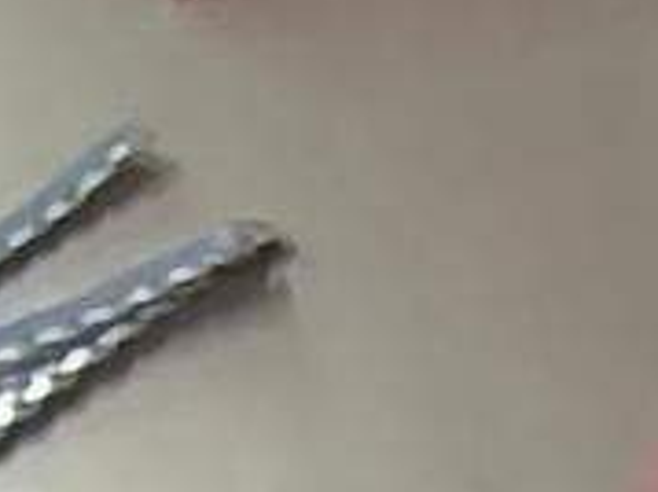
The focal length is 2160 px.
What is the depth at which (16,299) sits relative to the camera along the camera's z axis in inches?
16.89

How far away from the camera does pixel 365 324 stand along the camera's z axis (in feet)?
1.434

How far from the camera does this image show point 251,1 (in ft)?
1.646

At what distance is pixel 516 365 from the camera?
0.433 meters

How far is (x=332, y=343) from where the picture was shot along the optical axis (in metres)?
0.434

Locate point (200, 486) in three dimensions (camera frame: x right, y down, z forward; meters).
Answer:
(-0.024, 0.046, 0.408)

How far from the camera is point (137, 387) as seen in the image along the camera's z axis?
1.384 feet

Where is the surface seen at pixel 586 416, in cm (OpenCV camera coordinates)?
(5.1, 3.4, 42.7)

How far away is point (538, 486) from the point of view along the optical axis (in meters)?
0.411

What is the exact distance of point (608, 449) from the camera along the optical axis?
16.54 inches

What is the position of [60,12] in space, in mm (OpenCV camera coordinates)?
(-63, -54, 506)

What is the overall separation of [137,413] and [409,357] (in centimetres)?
5.6

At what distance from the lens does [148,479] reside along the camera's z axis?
0.408m
